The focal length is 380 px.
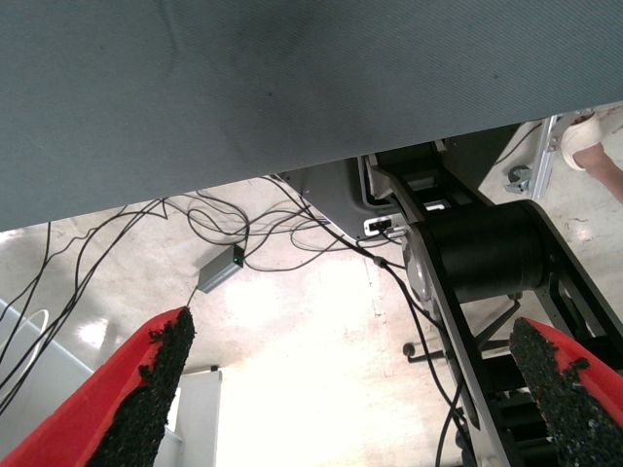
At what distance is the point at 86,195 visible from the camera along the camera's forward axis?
194 mm

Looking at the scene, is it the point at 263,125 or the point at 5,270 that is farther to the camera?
the point at 5,270

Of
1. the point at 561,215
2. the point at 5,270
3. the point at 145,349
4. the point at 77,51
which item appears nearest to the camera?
the point at 145,349

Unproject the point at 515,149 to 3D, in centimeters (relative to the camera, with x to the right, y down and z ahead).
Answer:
(63.1, -28.1, 120.1)

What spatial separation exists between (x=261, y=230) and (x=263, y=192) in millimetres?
162

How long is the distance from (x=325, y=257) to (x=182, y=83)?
1.311m

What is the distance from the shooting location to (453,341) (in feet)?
1.342

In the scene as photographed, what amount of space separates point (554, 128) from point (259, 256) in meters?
1.026

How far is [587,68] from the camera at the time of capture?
18.0 cm

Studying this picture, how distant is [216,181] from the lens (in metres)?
0.197

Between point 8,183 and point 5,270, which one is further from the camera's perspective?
point 5,270

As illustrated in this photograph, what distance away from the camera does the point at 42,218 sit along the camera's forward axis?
201mm

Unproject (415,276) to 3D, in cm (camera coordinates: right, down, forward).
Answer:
(13.3, 5.4, 52.1)

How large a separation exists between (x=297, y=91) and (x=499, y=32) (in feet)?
0.304

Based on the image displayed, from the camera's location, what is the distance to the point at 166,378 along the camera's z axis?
3.18 inches

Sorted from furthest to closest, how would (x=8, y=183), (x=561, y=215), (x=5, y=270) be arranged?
(x=561, y=215) → (x=5, y=270) → (x=8, y=183)

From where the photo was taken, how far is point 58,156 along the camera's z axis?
0.178 metres

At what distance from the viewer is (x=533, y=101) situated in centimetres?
18.8

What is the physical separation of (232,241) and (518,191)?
1.005 m

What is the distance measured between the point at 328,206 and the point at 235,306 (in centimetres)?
86.3

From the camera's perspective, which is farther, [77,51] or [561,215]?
[561,215]

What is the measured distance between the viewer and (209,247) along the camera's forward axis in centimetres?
137.4

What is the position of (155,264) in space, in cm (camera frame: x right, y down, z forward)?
(-60.3, 10.0, 139.7)
